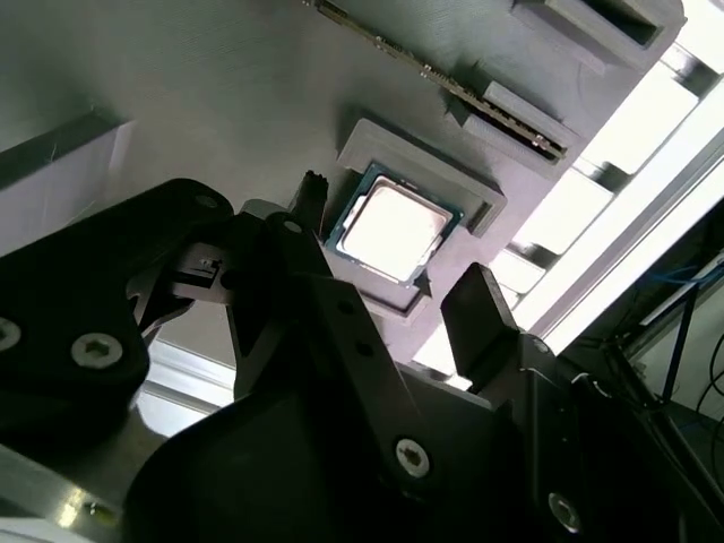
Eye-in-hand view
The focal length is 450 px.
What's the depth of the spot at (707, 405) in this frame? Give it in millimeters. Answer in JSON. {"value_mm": 1272}
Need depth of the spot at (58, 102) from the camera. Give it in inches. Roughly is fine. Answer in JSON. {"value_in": 6}
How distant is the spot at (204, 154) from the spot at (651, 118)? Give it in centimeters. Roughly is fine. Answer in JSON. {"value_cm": 16}
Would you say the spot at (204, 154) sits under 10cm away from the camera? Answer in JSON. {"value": false}
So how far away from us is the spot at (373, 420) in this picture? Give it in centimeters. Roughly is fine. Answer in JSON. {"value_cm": 7}
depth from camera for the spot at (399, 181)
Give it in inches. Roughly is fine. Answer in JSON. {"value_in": 6}
